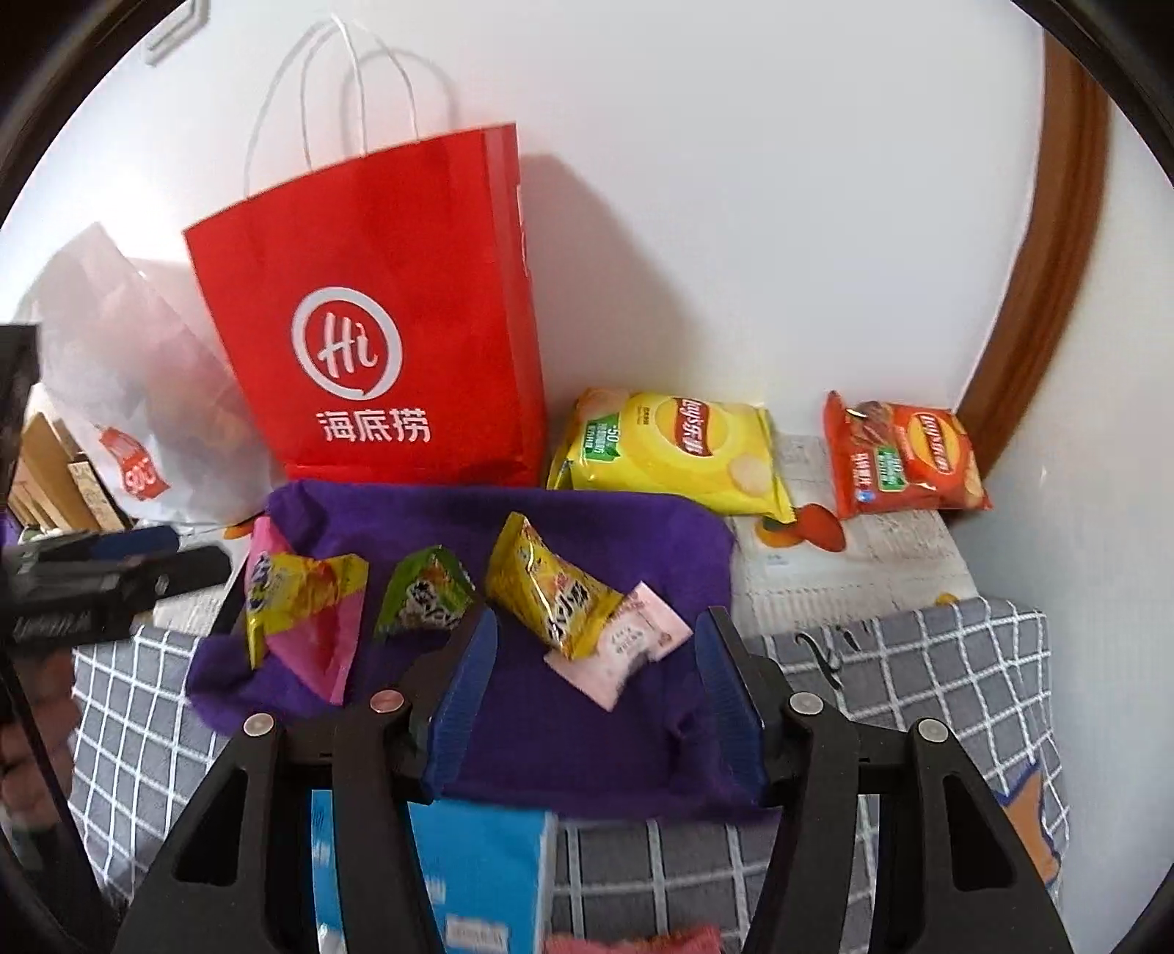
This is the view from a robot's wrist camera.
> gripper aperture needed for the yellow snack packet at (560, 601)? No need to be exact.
About 0.04m
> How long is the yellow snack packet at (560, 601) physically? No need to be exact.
About 0.08m
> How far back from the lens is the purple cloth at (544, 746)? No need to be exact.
About 0.22m
